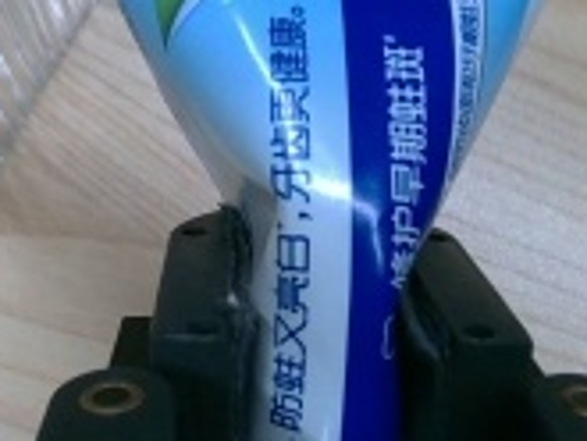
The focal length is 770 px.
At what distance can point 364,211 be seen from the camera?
0.08 m

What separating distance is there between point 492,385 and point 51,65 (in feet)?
0.39

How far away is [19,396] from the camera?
15.0 centimetres

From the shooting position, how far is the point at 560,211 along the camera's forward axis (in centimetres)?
17.1

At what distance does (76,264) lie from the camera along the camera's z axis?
6.17 inches

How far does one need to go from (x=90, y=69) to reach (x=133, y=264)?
0.144ft

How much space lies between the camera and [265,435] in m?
0.08

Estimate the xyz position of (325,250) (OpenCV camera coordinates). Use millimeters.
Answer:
(3, 3, 79)

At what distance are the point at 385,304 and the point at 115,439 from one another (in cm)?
3.1

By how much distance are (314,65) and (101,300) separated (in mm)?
94

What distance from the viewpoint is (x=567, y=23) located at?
7.12 inches

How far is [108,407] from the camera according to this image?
0.07 m

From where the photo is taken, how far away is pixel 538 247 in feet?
0.55

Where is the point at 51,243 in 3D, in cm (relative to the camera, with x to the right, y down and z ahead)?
(-5.0, 0.5, 15.7)

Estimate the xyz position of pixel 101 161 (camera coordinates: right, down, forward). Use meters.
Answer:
(-0.041, -0.012, 0.162)

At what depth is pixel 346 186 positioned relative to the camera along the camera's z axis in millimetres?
79
